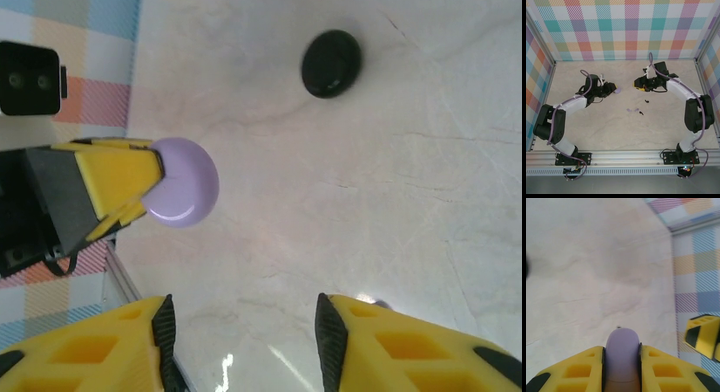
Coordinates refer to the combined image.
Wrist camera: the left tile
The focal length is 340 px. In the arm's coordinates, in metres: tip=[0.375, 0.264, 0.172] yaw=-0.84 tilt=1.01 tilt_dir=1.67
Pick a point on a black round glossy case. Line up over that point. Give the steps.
Black round glossy case: pixel (330, 63)
Where the gripper would land: (470, 254)
Error right in the image ≈ -0.075 m
Error up in the image ≈ 0.130 m
Image right, in the arm's axes = (cos(yaw), sin(yaw)) = (cos(-0.84), sin(-0.84)) = (0.667, -0.745)
Image up, in the arm's axes = (-sin(yaw), cos(yaw)) = (0.745, 0.667)
Move = error right × image right + error up × image up = -0.075 × (0.667, -0.745) + 0.130 × (0.745, 0.667) = (0.047, 0.143) m
Target = tip + move = (0.375, 0.264) + (0.047, 0.143) = (0.422, 0.407) m
Distance to move = √(0.047² + 0.143²) = 0.151 m
Lined up to begin with (within 0.02 m)? 0.151 ≥ 0.02, so no
